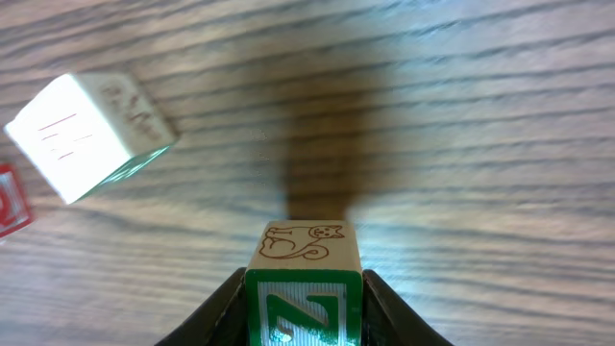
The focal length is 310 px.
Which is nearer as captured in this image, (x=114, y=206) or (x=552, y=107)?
(x=552, y=107)

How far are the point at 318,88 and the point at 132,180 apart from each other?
0.283 feet

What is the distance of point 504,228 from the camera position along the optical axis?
0.114 meters

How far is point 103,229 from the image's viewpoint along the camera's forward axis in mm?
139

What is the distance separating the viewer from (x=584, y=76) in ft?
0.318

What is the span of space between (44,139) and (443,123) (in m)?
0.129

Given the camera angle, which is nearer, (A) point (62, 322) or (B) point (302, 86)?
(B) point (302, 86)

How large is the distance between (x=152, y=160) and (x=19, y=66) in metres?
0.063

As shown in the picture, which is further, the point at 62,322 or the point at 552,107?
the point at 62,322

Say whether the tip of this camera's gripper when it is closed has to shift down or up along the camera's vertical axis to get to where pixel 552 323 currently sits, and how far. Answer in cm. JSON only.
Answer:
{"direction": "down", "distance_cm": 2.6}

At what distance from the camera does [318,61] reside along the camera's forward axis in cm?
10.6

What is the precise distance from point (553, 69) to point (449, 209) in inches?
2.18

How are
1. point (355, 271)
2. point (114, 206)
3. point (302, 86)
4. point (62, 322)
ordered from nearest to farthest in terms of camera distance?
point (355, 271) < point (302, 86) < point (114, 206) < point (62, 322)

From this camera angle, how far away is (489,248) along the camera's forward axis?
0.117 meters

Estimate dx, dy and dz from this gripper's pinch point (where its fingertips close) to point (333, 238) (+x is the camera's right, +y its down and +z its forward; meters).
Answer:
(0.009, -0.013, 0.004)

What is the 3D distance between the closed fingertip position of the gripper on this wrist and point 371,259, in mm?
41

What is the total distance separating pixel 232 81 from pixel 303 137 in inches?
1.29

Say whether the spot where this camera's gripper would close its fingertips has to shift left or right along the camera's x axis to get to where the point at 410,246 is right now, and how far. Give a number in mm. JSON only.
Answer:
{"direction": "right", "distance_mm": 42}

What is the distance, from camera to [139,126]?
0.105 m

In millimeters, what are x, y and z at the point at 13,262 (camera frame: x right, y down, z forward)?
(-143, 45, 152)

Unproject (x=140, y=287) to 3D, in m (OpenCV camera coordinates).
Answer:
(-0.078, 0.055, 0.146)

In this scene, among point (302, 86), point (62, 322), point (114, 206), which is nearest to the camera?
point (302, 86)

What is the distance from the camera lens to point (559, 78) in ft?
0.321

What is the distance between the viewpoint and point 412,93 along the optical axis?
0.345 feet

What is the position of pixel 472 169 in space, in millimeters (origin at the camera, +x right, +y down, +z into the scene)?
(59, -1, 110)

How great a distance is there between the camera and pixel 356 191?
118 mm
